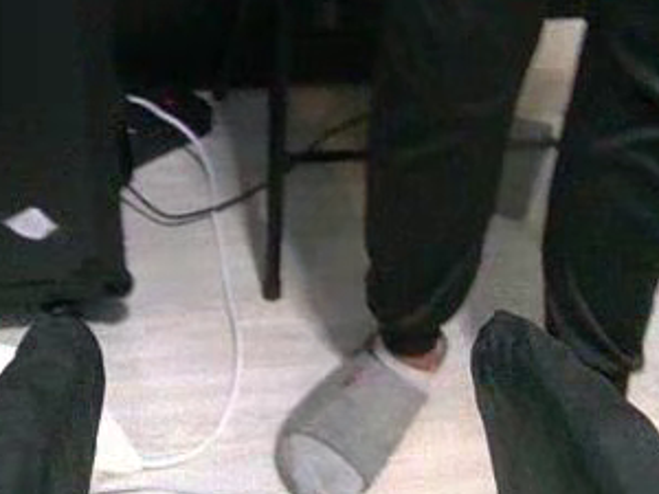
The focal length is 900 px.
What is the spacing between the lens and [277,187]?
106.7 centimetres

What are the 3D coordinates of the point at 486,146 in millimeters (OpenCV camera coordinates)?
(130, -87, 786)

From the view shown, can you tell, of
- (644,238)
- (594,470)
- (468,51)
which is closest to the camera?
(594,470)

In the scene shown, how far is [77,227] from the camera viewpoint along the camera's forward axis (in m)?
0.93

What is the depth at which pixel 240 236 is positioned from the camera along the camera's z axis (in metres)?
1.21

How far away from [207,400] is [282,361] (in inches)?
4.20

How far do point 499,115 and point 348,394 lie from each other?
36.4 centimetres

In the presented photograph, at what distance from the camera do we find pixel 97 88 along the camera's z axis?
32.12 inches

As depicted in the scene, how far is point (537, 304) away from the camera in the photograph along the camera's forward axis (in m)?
1.20

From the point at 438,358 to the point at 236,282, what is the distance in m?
0.29

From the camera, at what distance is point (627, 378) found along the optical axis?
3.095 feet

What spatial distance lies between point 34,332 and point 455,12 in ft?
2.08

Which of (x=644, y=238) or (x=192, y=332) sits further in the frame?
(x=192, y=332)

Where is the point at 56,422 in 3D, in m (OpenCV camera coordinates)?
(-0.025, 0.016, 0.080)

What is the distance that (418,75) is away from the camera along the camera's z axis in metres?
0.74

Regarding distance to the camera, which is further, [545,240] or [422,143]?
[545,240]

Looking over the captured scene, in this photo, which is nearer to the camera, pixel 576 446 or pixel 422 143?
pixel 576 446

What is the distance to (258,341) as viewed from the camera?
108.6 cm

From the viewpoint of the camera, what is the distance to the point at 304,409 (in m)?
1.00

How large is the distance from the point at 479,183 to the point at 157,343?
0.45 meters

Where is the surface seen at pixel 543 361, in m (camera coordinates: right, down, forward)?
(0.022, 0.012, 0.098)

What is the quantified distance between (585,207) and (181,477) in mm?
484

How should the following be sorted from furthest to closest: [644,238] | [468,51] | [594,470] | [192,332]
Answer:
[192,332], [644,238], [468,51], [594,470]
